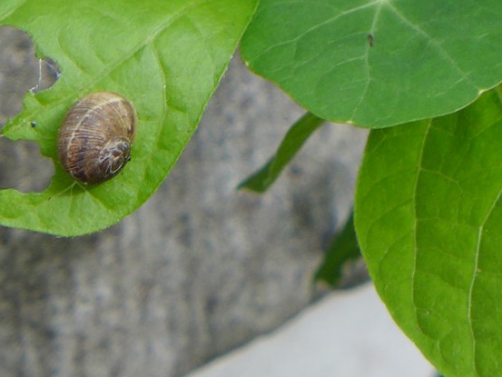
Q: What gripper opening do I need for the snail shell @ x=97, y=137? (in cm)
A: 1.5cm
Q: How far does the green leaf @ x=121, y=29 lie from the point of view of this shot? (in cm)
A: 17.8cm
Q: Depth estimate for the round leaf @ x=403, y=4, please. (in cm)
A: 18.5cm
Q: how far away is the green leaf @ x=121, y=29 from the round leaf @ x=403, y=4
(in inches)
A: 1.9in
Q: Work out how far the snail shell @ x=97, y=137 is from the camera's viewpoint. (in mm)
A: 165mm
